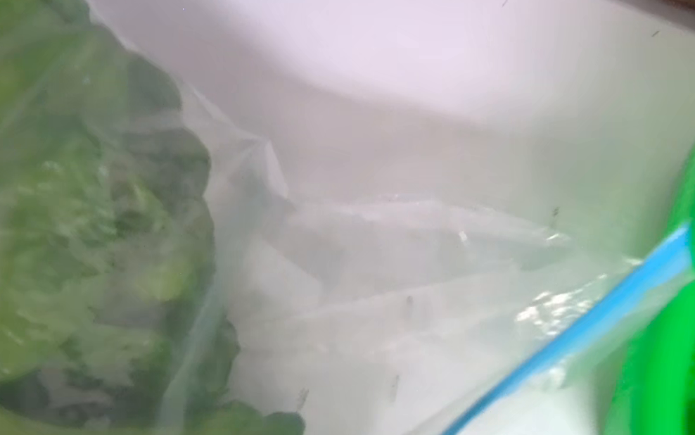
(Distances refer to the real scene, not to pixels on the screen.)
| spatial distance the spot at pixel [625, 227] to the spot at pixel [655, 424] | 14.6 centimetres |
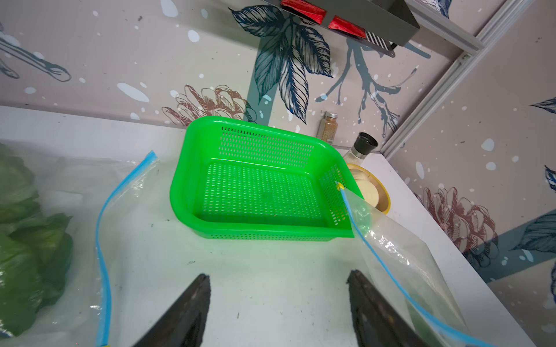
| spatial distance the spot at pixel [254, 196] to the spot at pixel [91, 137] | 36.3 centimetres |
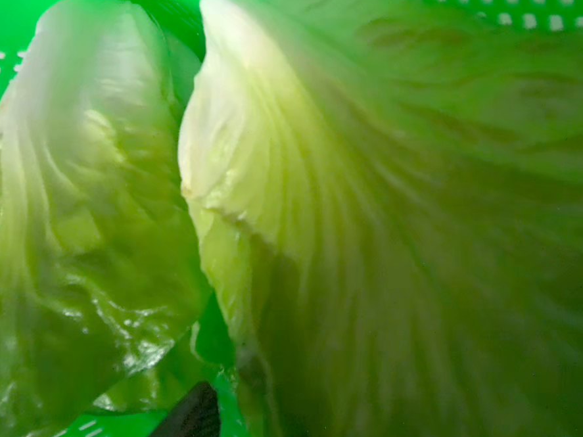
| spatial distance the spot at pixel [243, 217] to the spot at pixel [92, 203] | 8.1 centimetres |
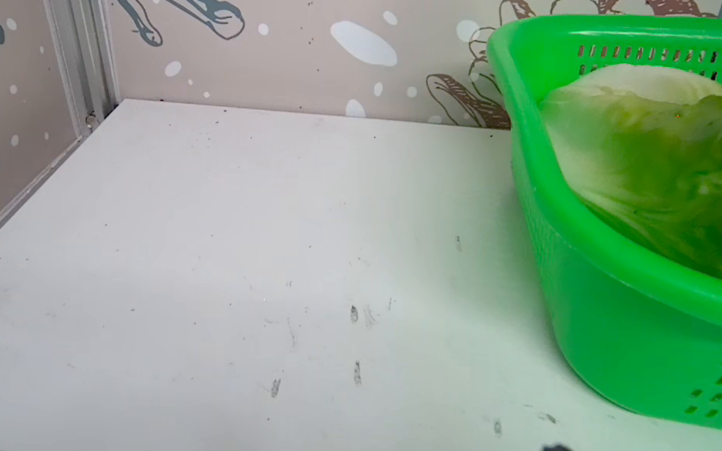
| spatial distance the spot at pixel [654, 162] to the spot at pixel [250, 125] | 29.3 centimetres |
